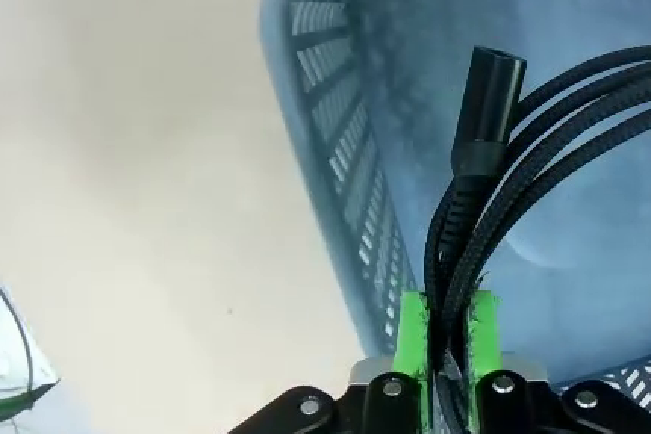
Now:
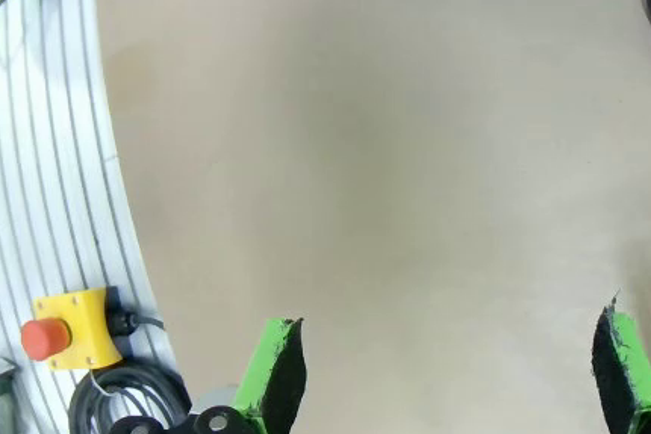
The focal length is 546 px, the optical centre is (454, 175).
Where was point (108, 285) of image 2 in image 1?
out of view
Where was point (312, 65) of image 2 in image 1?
out of view
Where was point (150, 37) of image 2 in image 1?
out of view
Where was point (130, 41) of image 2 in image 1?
out of view
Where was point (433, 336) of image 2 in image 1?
[98, 24]
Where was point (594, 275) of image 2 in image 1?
out of view
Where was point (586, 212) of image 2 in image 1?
out of view
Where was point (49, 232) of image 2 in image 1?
out of view
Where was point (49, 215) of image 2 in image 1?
out of view
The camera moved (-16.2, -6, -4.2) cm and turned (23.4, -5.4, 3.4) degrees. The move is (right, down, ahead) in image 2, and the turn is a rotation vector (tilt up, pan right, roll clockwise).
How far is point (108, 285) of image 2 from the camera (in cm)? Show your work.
In image 1: out of view, so can't triangulate
Estimated depth ≈ 46.0 cm
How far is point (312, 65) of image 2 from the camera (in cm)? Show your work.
In image 1: out of view, so can't triangulate
Estimated depth ≈ 33.0 cm
